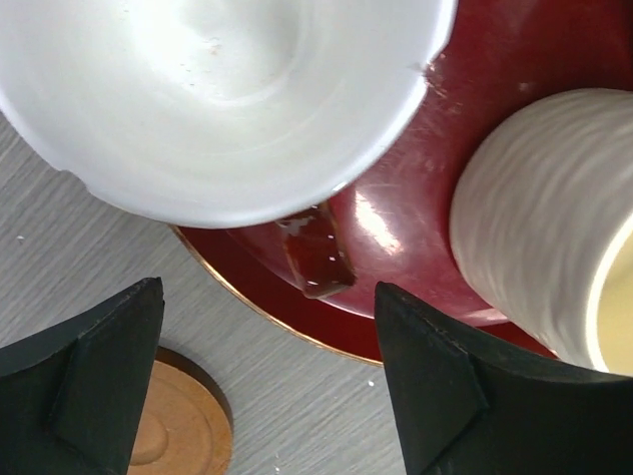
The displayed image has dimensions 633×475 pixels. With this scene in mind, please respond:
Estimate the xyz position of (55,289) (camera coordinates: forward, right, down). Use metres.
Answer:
(0.199, -0.127, 0.025)

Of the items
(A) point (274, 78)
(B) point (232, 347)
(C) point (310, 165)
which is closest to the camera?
(C) point (310, 165)

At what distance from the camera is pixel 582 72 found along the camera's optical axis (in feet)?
0.62

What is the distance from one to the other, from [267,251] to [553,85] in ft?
0.46

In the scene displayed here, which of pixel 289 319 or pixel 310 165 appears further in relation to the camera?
pixel 289 319

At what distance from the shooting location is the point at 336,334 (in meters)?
0.20

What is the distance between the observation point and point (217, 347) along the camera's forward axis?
0.715 ft

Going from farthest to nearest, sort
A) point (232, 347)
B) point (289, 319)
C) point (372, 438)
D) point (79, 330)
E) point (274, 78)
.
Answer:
point (372, 438) > point (232, 347) > point (289, 319) > point (274, 78) > point (79, 330)

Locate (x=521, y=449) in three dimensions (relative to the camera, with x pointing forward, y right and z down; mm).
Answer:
(65, 30, 31)

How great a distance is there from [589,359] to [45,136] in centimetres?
15.9

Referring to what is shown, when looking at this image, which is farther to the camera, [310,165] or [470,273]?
[470,273]

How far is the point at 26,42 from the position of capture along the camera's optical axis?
9.8 centimetres

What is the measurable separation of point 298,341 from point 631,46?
19.2 cm

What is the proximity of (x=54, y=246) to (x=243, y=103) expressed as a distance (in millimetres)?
113

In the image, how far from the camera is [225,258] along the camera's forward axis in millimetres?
183

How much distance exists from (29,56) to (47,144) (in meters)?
0.02

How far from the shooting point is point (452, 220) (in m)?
0.20

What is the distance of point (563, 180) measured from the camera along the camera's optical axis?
0.14 metres

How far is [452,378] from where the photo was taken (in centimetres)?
8.9

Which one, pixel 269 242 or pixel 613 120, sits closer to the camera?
pixel 613 120

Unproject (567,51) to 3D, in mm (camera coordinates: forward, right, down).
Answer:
(186, 102, -76)

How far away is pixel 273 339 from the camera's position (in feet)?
0.72

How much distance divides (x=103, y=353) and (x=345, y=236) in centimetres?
12.6
